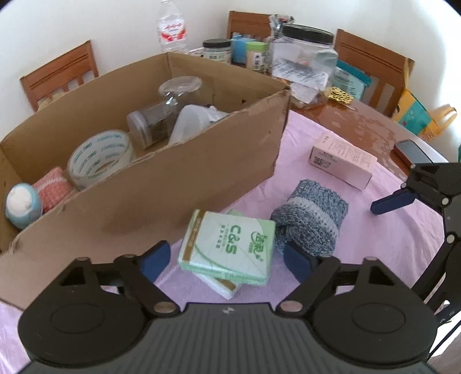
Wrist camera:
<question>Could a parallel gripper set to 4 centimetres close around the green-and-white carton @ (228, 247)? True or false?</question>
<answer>false</answer>
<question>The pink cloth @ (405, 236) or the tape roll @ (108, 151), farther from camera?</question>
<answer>the tape roll</answer>
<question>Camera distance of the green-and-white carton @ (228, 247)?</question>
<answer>140 millimetres</answer>
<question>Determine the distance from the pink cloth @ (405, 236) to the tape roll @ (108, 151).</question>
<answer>375 millimetres</answer>
